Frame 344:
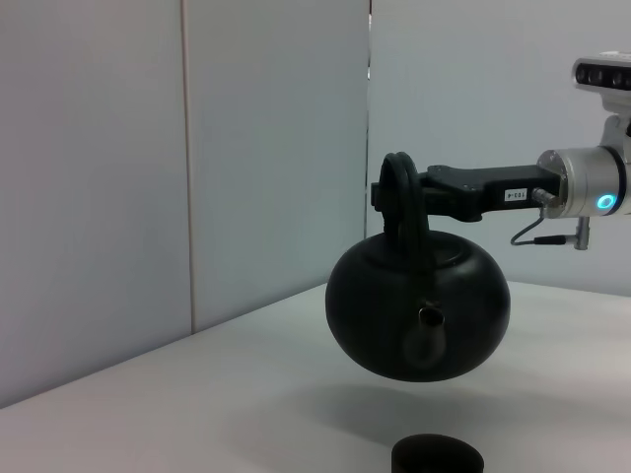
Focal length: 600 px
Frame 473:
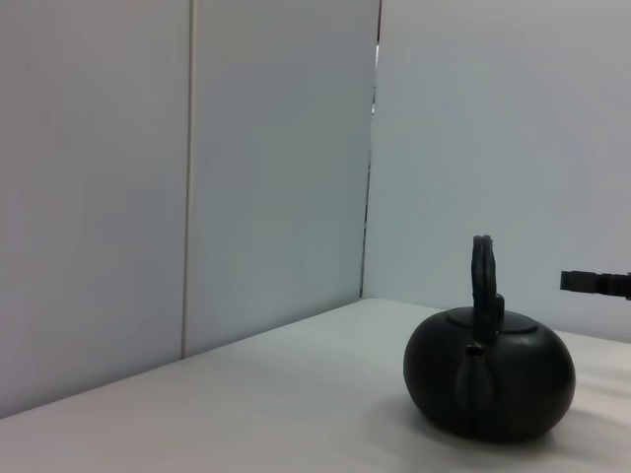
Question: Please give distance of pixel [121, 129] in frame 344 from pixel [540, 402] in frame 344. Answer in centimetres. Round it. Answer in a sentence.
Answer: The real-world distance between pixel [121, 129] in frame 344 and pixel [540, 402] in frame 344 is approximately 42 cm.

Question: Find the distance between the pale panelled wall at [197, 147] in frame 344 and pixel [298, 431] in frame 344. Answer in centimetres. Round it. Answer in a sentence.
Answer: The actual distance between the pale panelled wall at [197, 147] in frame 344 and pixel [298, 431] in frame 344 is close to 32 cm.

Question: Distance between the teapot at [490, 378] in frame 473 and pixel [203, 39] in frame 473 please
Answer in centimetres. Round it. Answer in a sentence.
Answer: The 3D distance between the teapot at [490, 378] in frame 473 and pixel [203, 39] in frame 473 comes to 42 cm.

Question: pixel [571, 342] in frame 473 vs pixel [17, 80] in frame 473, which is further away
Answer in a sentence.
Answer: Ranking pixel [571, 342] in frame 473 and pixel [17, 80] in frame 473 by depth, the farther comes out as pixel [571, 342] in frame 473.

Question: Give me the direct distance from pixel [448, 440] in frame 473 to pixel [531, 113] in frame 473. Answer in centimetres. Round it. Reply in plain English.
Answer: Straight-line distance, pixel [448, 440] in frame 473 to pixel [531, 113] in frame 473: 52 cm.

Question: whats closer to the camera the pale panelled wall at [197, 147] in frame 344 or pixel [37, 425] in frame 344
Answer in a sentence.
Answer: Weighing the pale panelled wall at [197, 147] in frame 344 against pixel [37, 425] in frame 344 for camera distance, the nearer is pixel [37, 425] in frame 344.

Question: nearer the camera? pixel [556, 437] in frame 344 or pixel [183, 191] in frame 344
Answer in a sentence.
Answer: Of pixel [556, 437] in frame 344 and pixel [183, 191] in frame 344, the one in front from the camera's view is pixel [556, 437] in frame 344.

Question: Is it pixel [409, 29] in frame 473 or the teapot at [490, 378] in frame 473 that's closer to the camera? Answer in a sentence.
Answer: Between pixel [409, 29] in frame 473 and the teapot at [490, 378] in frame 473, the one that comes first in depth is the teapot at [490, 378] in frame 473.

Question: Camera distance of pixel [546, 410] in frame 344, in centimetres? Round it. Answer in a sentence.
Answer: Pixel [546, 410] in frame 344 has a depth from the camera of 46 cm.

